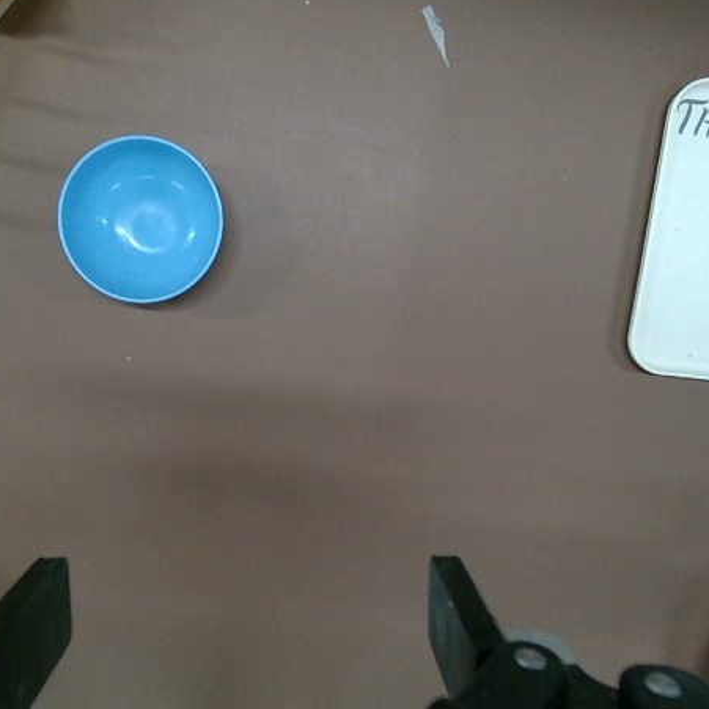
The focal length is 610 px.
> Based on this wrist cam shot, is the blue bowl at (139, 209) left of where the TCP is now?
Yes.
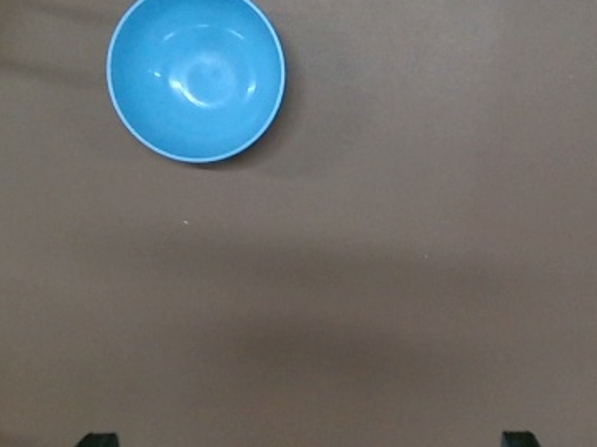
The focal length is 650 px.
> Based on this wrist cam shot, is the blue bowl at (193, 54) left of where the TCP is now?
Yes.
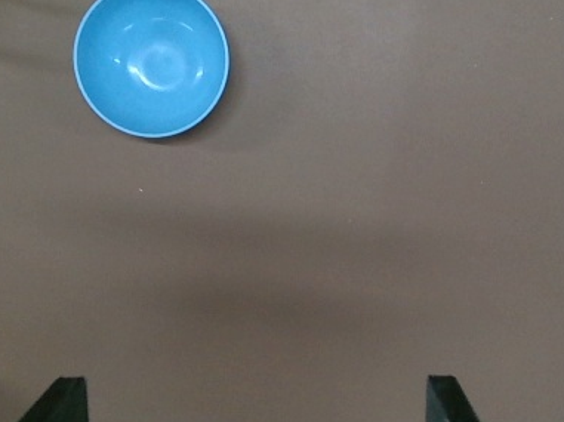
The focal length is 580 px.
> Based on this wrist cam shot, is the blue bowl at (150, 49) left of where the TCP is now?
Yes.
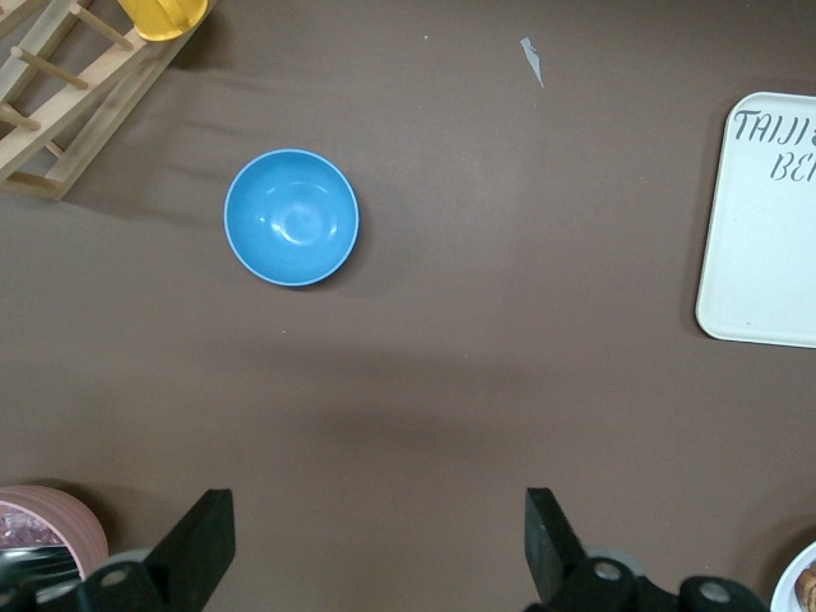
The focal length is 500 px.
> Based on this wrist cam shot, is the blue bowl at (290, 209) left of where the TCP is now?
Yes.
